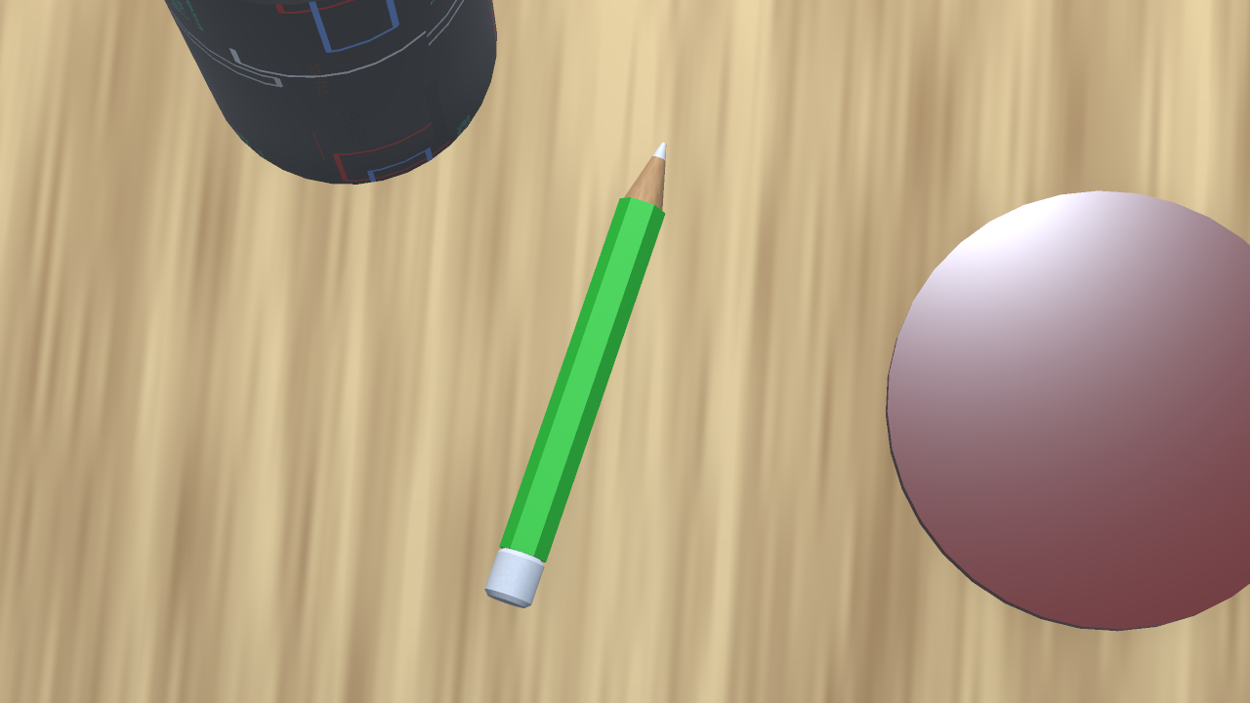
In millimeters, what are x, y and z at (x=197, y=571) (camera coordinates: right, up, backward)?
(-86, -44, -571)

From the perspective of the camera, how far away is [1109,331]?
1.893 ft

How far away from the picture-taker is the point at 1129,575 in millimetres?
568

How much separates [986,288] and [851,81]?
53 millimetres

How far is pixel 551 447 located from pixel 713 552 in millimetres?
39

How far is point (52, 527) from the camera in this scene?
22.55 inches

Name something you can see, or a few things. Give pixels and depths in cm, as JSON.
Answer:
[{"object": "coaster", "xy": [1083, 410], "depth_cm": 57.4}]

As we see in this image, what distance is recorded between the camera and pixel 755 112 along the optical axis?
23.21 inches

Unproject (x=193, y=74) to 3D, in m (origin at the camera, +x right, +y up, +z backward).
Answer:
(-0.090, 0.058, -0.591)

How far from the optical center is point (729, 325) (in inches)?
22.88

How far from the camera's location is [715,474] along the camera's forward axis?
1.887ft

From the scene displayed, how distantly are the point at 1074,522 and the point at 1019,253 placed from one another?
0.185 feet

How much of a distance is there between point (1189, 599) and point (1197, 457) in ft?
0.095

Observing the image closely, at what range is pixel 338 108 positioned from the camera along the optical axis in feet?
1.722

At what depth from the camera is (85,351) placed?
0.580 meters
